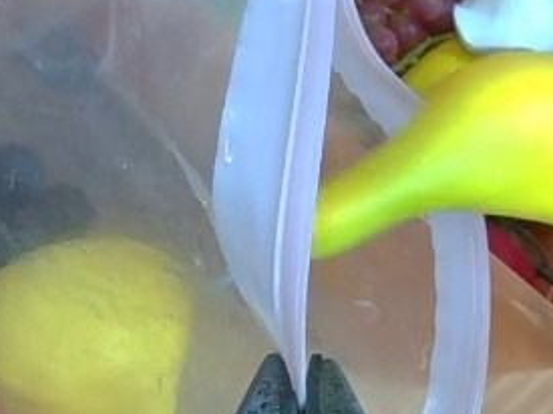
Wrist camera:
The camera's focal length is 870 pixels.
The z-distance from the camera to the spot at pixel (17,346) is 0.23 m.
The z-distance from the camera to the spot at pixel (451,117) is 0.16 m.
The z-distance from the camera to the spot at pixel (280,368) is 0.13 m.
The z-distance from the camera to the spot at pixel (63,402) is 0.23 m.
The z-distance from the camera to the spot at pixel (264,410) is 0.11 m.
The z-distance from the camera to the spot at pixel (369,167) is 0.16 m.
